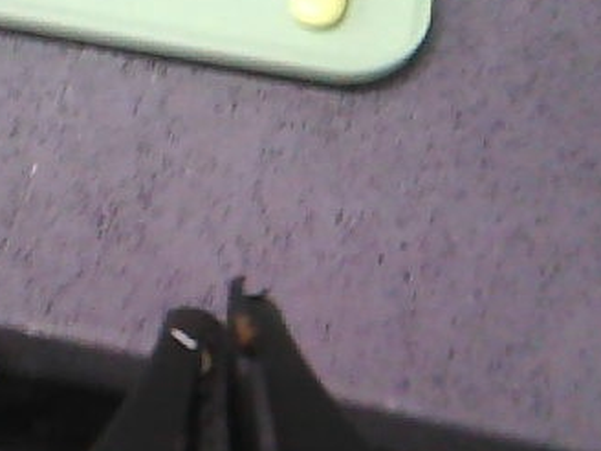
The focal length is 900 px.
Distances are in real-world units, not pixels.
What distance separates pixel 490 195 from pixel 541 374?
0.07 meters

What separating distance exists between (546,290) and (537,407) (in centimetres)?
4.1

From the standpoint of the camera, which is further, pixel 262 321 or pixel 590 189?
pixel 590 189

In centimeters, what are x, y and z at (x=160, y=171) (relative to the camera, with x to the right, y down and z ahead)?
(-5.0, -1.9, 32.2)

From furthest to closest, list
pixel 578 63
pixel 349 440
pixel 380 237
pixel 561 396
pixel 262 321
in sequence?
pixel 578 63 → pixel 380 237 → pixel 561 396 → pixel 262 321 → pixel 349 440

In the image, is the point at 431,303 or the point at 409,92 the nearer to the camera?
the point at 431,303

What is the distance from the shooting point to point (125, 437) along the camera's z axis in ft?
0.27

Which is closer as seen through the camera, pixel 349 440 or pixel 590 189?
pixel 349 440

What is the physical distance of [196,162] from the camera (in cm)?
32.6

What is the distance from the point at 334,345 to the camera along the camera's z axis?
298mm

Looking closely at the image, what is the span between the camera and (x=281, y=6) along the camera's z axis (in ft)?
1.19

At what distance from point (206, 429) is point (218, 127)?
0.25m

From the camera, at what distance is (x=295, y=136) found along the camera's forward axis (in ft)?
1.10

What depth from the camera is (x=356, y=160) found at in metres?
0.33

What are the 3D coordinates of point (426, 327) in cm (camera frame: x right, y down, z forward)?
(4.0, 3.2, 30.5)

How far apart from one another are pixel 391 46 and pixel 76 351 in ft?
0.55

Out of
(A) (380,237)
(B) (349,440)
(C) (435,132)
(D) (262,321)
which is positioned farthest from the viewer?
(C) (435,132)

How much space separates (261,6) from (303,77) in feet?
0.13

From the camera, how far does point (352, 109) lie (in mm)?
345

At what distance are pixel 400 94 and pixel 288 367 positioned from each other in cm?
26.5

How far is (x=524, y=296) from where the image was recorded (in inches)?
12.38

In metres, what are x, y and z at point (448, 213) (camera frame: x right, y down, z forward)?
(0.052, -0.005, 0.327)

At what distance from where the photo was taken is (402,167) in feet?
1.10
